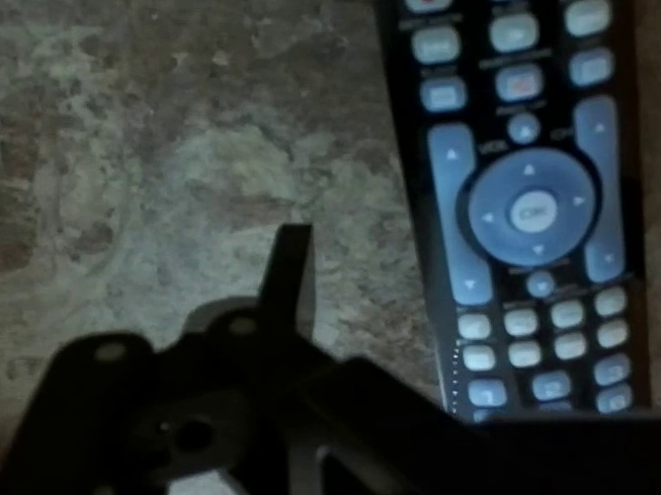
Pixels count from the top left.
gripper aperture needed for the large round button located at (532, 199), in metres? Number only.
0.025
how far away is the large round button located at (532, 199) from the camera in this shot
Give it in metres. Number only.
0.143
